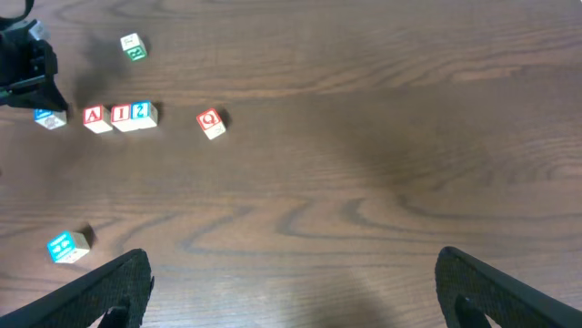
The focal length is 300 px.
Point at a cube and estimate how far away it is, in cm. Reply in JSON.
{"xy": [67, 247], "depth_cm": 38.7}
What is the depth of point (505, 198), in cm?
40.9
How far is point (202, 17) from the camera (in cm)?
56.2
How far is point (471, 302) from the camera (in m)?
0.075
